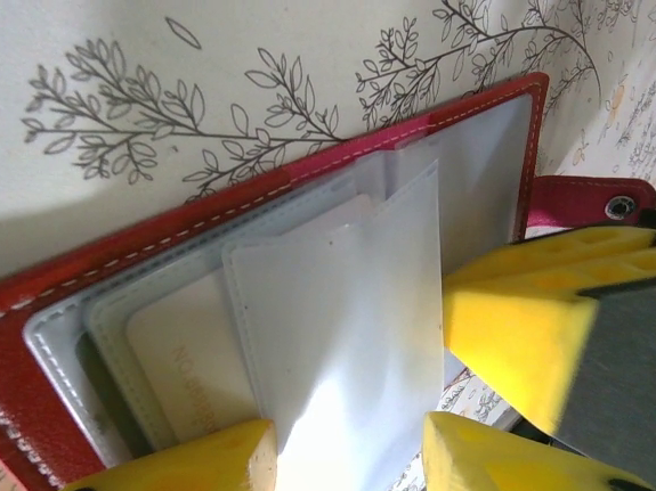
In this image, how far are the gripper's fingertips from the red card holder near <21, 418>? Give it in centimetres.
5.8 centimetres
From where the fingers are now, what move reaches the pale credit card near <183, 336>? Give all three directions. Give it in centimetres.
left by 2.8 centimetres; up by 3.0 centimetres; back by 0.7 centimetres
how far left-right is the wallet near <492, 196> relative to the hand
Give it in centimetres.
right by 4.7 centimetres
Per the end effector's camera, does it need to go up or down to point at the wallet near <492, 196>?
up
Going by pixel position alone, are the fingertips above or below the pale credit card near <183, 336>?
below
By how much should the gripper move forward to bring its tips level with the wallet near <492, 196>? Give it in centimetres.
7.1 centimetres
